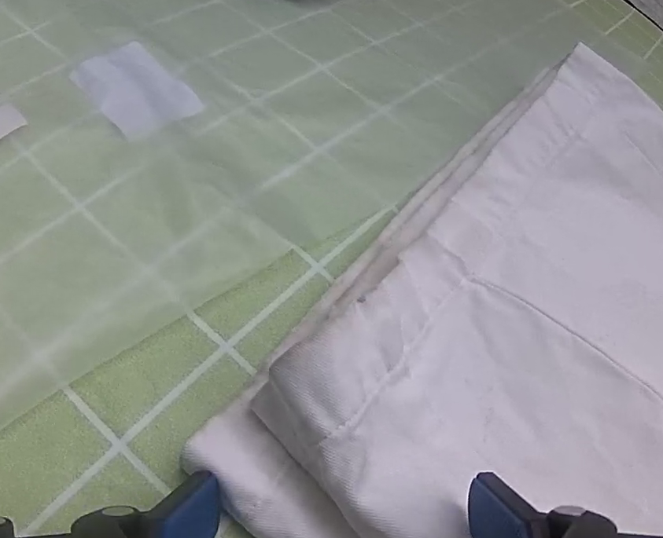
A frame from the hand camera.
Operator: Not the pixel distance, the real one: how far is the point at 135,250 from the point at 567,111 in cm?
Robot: 21.6 cm
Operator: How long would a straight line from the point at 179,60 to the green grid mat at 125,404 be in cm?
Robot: 16.6 cm
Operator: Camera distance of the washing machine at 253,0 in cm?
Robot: Not found
